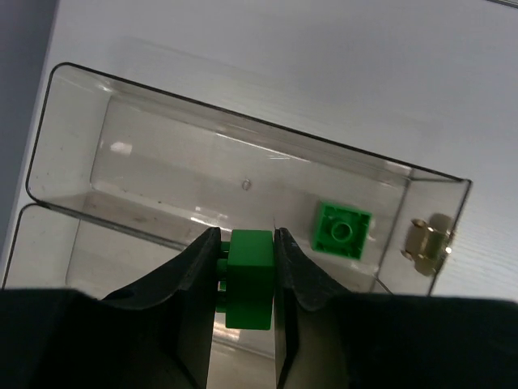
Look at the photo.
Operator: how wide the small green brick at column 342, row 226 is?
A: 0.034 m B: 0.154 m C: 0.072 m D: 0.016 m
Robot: A
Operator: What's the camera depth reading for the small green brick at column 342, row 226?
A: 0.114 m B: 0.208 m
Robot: B
